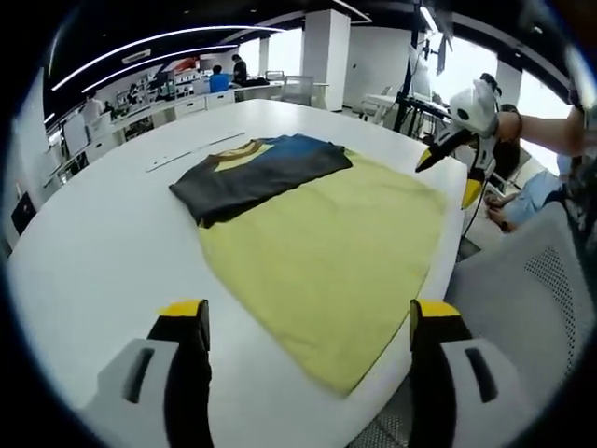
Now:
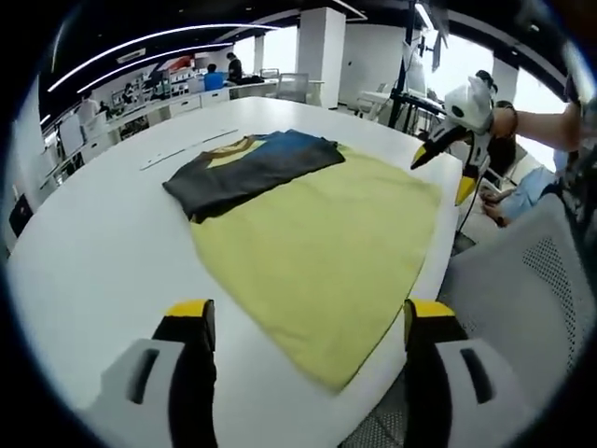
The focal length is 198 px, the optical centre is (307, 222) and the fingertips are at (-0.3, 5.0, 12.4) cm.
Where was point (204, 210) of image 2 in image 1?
[213, 215]
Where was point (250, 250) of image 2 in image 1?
[259, 256]
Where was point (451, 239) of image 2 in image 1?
[455, 244]
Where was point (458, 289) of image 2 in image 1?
[462, 296]
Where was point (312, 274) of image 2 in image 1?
[320, 281]
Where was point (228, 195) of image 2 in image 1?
[236, 200]
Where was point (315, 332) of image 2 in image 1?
[322, 337]
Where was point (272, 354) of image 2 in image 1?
[281, 359]
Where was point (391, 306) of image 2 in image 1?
[397, 312]
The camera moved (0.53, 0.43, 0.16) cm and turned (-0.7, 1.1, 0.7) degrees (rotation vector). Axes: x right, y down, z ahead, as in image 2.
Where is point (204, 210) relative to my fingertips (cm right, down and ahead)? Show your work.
Match in image 1: (213, 215)
Lens distortion: small
With the camera's turn undone = (213, 215) rotated by (0.7, -1.1, -0.7) degrees = (208, 214)
Disparity in x = 208 - 204 = 4 px, too small to triangulate
Depth by eye: about 23.4 cm
Right of the camera: about -13.4 cm
Down from the camera: about -1.5 cm
From the fingertips = (right, down, depth) - fingertips = (-13.4, -1.5, 23.4) - (-0.3, 5.0, 12.4) = (-13.1, -6.5, 11.0) cm
Between the fingers? no
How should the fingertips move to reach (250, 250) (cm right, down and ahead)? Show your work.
Match in image 1: (259, 256)
Lens distortion: small
With the camera's turn undone = (259, 256) rotated by (0.7, -1.1, -0.7) degrees = (255, 254)
Disparity in x = 255 - 250 = 5 px, too small to triangulate
Depth by eye: about 20.4 cm
Right of the camera: about -6.1 cm
Down from the camera: about 3.1 cm
From the fingertips = (right, down, depth) - fingertips = (-6.1, 3.1, 20.4) - (-0.3, 5.0, 12.4) = (-5.8, -1.9, 8.0) cm
Between the fingers? no
